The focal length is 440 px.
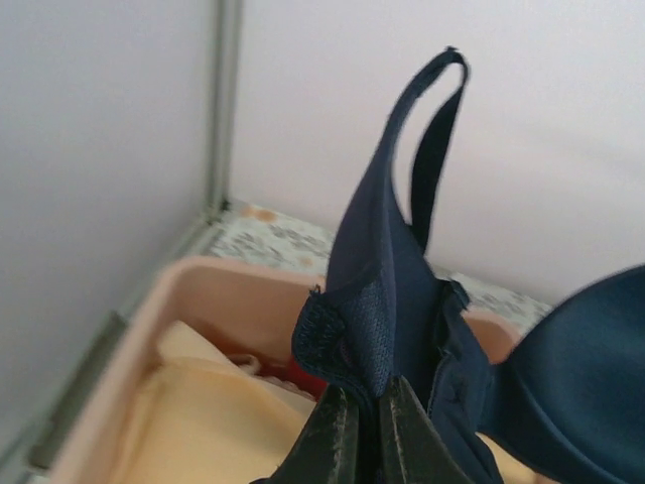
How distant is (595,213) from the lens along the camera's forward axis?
53.1cm

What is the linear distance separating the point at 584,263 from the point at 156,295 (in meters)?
0.546

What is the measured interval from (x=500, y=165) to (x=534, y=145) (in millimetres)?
46

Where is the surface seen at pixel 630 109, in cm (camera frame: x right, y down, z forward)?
(34.1, -14.7, 45.1)

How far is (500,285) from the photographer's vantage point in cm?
62.8

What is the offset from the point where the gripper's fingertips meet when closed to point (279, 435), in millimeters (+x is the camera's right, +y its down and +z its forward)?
(-35, 79, 164)

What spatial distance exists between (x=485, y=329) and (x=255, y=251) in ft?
1.065

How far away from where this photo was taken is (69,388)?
26.0cm

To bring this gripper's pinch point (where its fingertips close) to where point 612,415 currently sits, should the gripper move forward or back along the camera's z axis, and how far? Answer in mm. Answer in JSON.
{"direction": "forward", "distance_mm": 66}

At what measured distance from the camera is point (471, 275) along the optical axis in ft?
2.085

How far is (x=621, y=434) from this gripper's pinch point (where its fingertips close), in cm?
13.2

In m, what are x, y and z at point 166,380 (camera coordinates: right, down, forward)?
(-0.099, 0.089, 0.289)

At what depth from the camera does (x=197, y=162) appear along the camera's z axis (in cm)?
58.1

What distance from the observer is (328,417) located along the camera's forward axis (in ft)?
0.231

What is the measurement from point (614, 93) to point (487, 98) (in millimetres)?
135

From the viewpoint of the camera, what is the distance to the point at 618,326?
16.1cm

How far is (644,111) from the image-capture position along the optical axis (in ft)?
1.470

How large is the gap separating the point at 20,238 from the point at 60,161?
63 millimetres

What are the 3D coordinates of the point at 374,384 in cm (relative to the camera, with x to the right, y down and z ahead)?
(1.0, 2.6, 7.9)

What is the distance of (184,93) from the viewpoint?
49.1 centimetres

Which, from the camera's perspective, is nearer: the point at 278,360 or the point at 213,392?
the point at 213,392

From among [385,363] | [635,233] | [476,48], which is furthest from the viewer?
[635,233]

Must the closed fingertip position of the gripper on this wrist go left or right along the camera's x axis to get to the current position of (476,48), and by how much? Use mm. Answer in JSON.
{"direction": "right", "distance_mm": 158}

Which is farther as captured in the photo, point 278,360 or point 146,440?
point 278,360

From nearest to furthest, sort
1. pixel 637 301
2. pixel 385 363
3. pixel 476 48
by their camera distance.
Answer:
pixel 385 363
pixel 637 301
pixel 476 48

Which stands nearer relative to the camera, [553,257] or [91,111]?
[91,111]

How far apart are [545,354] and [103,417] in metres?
0.230
